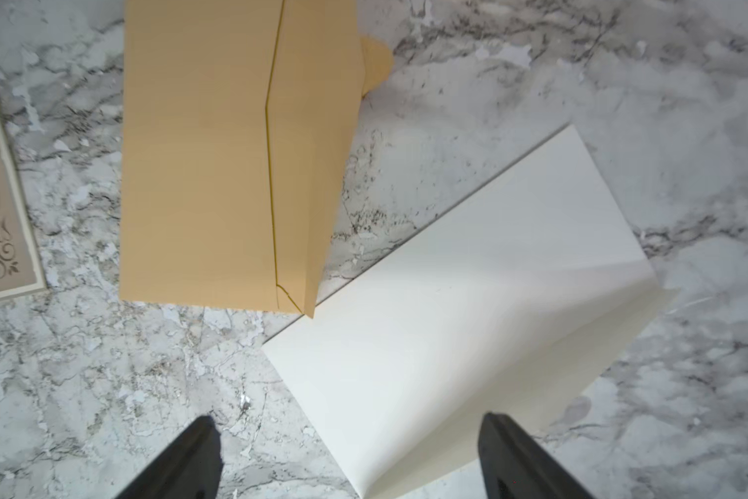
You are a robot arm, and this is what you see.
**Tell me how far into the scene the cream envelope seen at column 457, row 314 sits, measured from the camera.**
20.0 cm

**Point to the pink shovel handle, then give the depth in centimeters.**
not in the image

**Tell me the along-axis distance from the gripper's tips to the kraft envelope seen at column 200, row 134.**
13.5 cm

